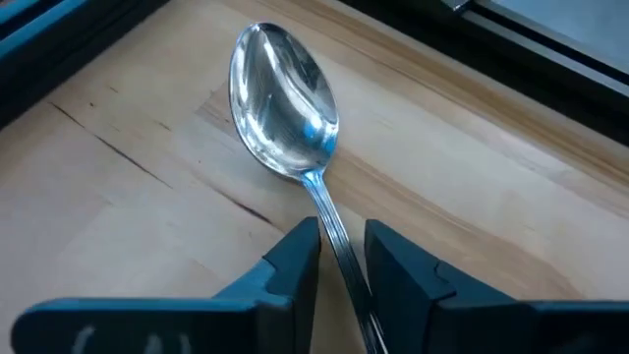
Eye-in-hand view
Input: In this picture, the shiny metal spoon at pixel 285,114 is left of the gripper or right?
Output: left
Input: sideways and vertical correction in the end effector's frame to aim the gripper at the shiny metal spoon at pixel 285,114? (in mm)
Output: 21 to the left / 39 up
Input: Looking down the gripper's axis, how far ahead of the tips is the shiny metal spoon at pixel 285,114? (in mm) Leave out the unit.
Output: 16
